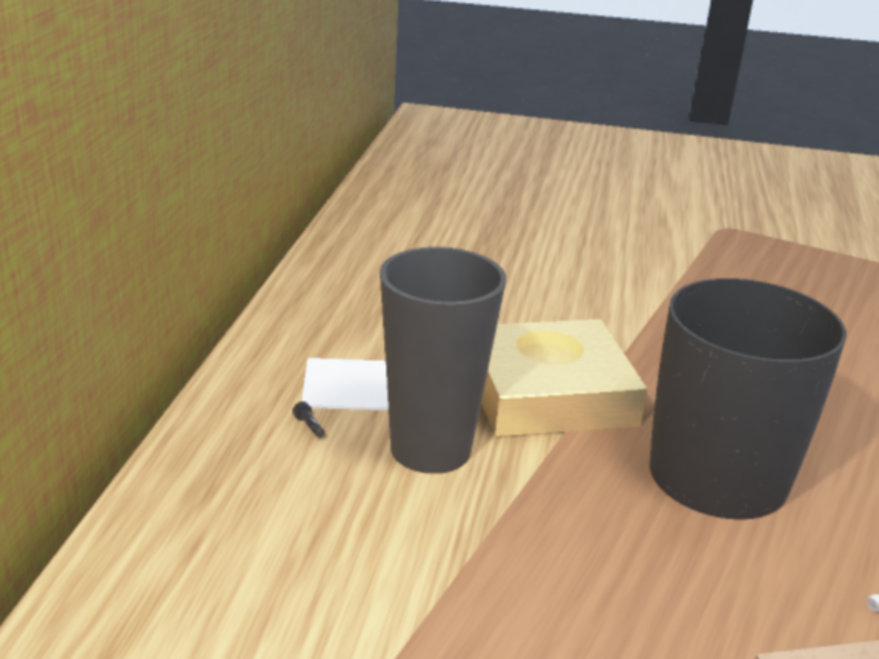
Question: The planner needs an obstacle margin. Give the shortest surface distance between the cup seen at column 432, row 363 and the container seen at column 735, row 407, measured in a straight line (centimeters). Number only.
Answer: 9

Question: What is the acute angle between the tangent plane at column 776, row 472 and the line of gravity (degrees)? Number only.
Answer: 5

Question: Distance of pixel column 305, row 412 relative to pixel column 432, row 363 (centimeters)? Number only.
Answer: 11

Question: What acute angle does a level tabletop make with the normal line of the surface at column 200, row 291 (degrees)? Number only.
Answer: 0

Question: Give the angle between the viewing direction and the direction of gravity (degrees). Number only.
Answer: 60

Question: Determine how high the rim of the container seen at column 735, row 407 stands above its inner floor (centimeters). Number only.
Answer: 9

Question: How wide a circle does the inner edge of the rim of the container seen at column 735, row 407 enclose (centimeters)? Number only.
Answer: 8

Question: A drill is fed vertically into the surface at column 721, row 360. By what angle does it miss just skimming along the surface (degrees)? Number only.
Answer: 0

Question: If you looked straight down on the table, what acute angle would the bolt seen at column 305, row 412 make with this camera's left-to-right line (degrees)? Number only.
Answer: 59

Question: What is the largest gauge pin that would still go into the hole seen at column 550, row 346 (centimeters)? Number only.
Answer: 4

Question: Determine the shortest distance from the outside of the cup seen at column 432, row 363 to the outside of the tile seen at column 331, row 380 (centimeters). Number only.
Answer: 2

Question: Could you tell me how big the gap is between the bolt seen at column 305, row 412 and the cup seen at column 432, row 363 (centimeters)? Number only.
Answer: 4

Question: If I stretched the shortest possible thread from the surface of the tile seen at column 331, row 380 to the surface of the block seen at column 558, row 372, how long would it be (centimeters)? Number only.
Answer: 5

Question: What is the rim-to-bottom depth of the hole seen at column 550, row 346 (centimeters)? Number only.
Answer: 1

